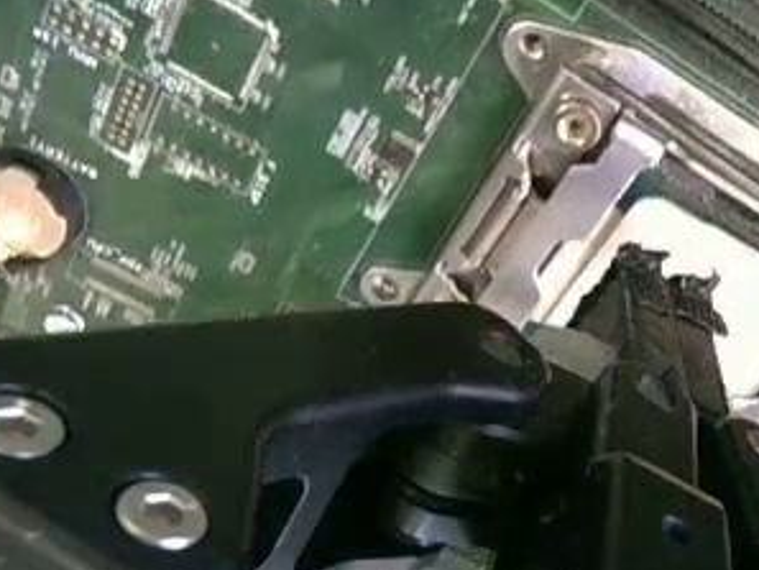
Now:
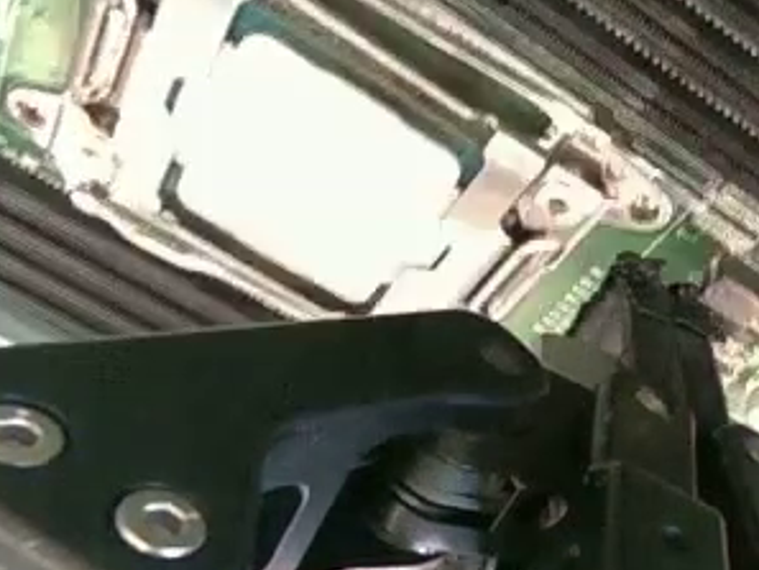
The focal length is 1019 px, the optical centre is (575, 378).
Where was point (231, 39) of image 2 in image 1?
[623, 203]
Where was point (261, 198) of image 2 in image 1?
hidden
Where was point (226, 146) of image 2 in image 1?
hidden
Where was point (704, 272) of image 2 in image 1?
out of view
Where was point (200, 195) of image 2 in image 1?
hidden
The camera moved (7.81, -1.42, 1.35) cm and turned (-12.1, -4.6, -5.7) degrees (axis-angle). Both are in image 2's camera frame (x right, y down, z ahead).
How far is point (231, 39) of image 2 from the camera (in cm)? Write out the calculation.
In image 1: (623, 203)
Lens distortion: small
Without the rotation = (623, 203) rotated by (12.1, 4.6, 5.7) degrees = (741, -22)
Shift in x = 741 - 231 = 510 px
Pixels from centre = 741 - 575 = 166 px
Depth = (focal length * move right - pixels from centre * move ahead) / shift = (1019 * 7.81 - 166 * 1.35) / 510 = (7958.39 - 224.1) / 510 = 7734.29 / 510 = 15.2 cm
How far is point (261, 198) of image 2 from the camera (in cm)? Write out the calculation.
In image 1: hidden, so can't triangulate
Depth ~ 17.2 cm
